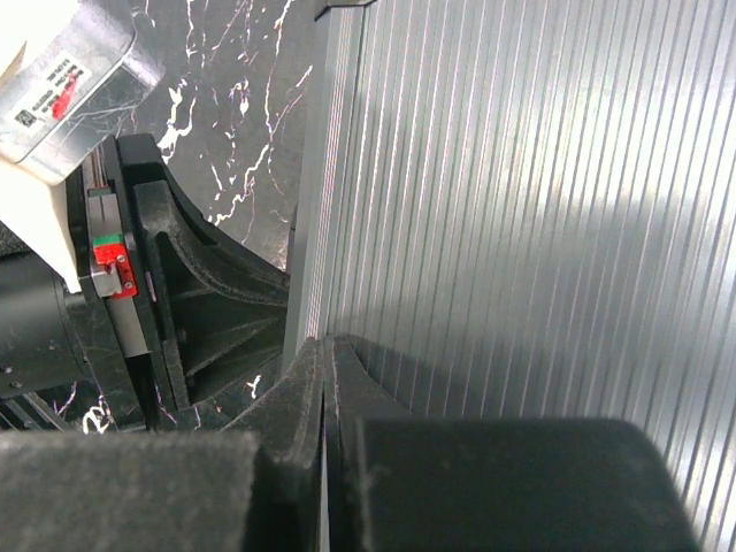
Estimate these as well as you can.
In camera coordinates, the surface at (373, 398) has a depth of 4 inches.
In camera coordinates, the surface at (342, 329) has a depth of 6 inches.
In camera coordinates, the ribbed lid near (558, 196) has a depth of 5 inches.
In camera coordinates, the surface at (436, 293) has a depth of 6 inches.
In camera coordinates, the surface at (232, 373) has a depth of 8 inches.
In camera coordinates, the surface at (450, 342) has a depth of 5 inches.
